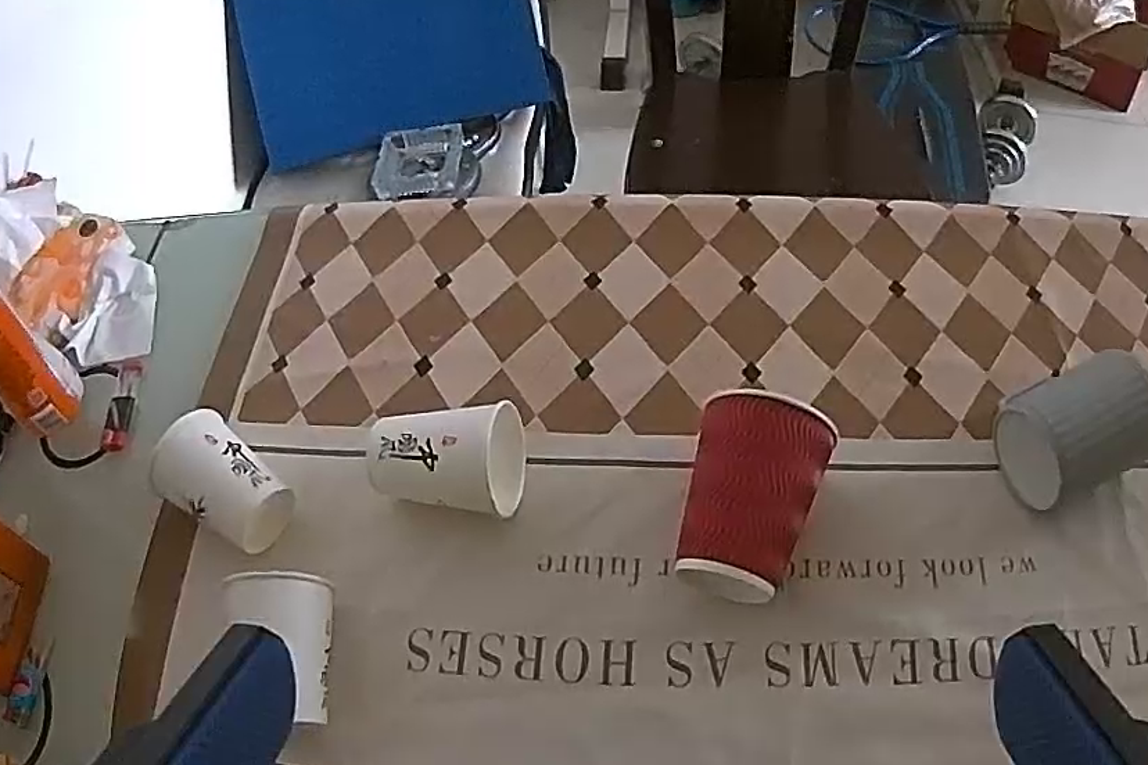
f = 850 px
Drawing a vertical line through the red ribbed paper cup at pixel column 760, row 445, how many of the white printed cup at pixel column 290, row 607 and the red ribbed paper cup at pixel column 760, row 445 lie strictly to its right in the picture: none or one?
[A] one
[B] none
B
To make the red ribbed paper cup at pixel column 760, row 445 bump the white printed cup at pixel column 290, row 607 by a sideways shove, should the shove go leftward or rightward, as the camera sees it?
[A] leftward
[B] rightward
A
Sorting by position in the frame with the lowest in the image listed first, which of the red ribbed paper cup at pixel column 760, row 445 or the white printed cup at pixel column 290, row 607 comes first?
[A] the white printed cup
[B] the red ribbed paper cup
A
